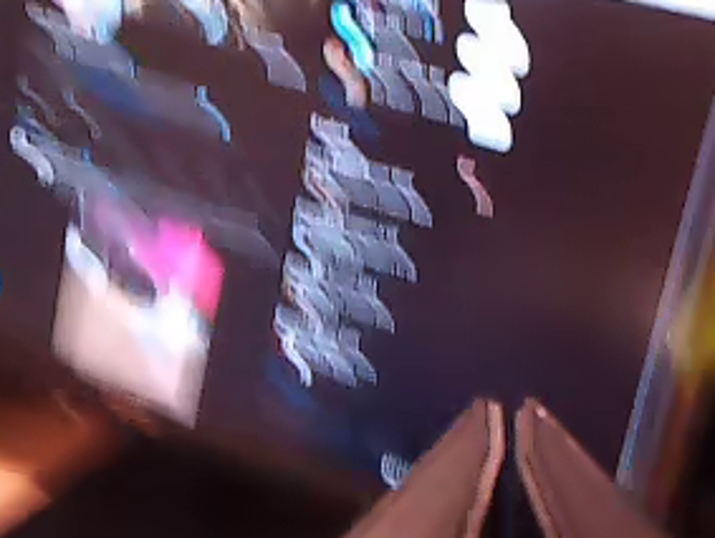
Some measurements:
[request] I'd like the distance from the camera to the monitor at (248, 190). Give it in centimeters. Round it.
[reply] 59cm or so.
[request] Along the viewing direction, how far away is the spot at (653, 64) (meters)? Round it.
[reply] Maybe 0.48m.
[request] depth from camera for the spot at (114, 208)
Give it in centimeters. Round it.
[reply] It's about 63cm away.
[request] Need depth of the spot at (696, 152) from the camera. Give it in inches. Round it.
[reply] Roughly 19in.
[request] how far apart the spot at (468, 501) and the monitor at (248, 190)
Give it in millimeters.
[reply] Around 489mm.
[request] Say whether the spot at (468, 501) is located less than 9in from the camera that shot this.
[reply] Yes.
